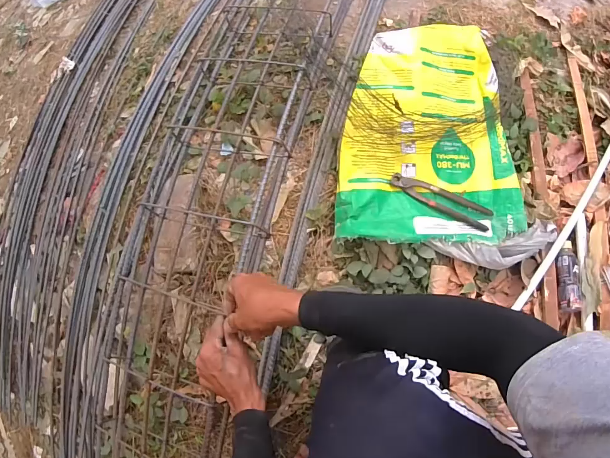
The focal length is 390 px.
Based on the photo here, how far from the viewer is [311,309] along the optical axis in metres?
0.419

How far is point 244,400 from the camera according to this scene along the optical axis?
485 mm

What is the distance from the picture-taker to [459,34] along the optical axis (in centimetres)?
70.4

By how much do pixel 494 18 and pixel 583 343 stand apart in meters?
0.924

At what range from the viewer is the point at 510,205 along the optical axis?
2.274ft

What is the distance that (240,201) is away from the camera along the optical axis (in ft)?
2.500

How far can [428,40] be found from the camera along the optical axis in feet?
2.326

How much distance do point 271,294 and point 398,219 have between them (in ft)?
1.097

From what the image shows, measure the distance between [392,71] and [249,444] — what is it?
0.707 meters

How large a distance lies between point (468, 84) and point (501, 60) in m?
0.156

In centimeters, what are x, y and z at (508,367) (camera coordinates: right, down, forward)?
(19.5, 14.2, 32.4)

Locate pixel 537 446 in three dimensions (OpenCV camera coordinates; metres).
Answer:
(0.166, 0.171, 0.217)

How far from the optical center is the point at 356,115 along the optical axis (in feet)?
2.313

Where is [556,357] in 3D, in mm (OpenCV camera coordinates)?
(198, 109, 251)

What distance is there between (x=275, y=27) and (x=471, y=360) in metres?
0.882

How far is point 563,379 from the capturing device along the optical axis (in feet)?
0.743

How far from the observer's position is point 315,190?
2.540ft

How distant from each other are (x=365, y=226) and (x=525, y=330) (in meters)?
0.397
